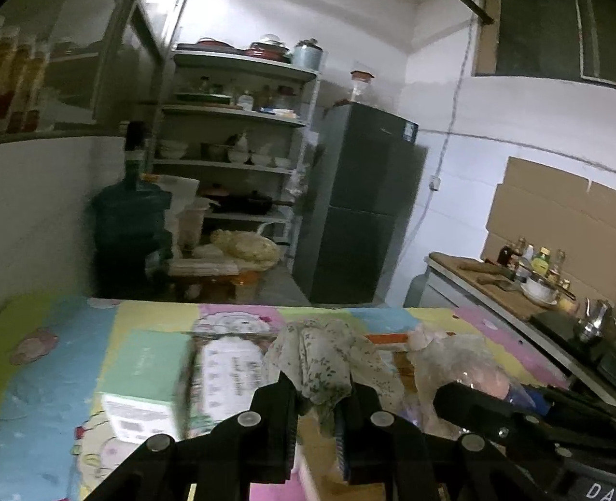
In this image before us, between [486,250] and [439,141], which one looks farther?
[439,141]

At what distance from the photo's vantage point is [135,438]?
0.597ft

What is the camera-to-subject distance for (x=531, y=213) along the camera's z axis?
125.7 cm

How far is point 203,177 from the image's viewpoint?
1.978 m

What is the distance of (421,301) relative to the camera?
135.6 cm

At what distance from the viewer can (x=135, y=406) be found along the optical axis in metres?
0.171

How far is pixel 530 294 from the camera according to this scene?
968 mm

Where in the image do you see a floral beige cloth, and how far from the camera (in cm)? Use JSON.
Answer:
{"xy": [320, 358], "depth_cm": 9.8}

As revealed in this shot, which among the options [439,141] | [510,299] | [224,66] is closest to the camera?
[510,299]

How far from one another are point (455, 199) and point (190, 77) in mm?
2053

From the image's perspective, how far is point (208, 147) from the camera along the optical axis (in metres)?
1.838

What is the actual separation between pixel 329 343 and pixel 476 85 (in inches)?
87.99

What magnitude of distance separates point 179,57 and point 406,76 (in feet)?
6.314

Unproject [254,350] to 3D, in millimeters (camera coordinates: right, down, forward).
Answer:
(-52, 95, 270)

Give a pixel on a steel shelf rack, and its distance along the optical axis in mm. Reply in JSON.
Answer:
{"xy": [236, 140], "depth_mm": 1912}

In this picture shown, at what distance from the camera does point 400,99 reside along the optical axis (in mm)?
2372

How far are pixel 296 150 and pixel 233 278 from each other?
127.1cm

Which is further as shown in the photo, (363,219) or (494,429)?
(363,219)

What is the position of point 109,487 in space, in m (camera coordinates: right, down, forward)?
(-0.050, 0.055, 0.042)

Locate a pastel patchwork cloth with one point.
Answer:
(40, 382)

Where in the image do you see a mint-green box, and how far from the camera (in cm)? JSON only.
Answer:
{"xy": [147, 382], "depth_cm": 18.9}
